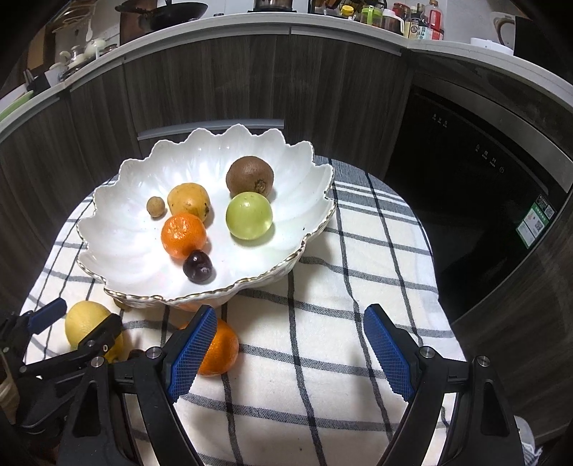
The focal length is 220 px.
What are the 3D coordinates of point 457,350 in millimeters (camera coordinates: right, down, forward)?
(174, 108, 157)

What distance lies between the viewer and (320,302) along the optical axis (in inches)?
7.76

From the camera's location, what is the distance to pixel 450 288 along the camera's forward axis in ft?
1.40

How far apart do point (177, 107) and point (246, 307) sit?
766mm

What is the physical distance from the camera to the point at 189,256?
18.5cm

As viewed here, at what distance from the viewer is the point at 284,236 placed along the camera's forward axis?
228mm

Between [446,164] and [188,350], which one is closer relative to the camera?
[188,350]

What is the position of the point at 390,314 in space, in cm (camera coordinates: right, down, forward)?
(9.8, 6.7, 18.8)

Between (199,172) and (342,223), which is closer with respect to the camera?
(342,223)

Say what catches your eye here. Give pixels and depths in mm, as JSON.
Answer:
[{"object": "loose mandarin", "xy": [220, 350], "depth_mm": 132}]

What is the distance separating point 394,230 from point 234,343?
23.3 centimetres

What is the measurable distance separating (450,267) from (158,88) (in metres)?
1.05

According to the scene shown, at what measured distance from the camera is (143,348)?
0.497 ft

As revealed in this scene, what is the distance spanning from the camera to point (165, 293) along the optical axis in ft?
0.59

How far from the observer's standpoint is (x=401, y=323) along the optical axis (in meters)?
0.18

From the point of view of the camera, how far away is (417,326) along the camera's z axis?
0.18 metres

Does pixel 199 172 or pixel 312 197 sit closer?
pixel 312 197

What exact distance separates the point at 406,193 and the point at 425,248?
1.617 feet
